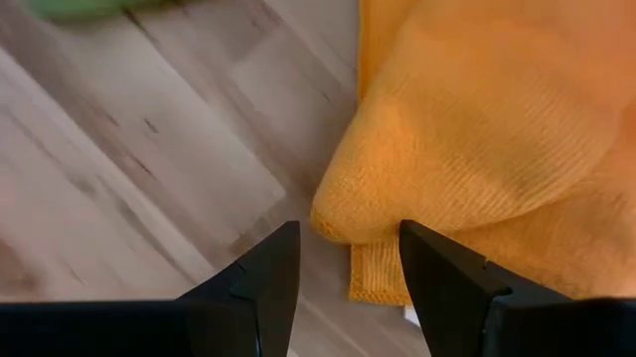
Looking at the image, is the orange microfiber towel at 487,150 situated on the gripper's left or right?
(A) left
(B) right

B

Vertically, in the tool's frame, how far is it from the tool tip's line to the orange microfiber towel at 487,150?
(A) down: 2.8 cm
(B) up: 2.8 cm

B

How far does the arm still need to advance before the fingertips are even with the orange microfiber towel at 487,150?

0.6 cm

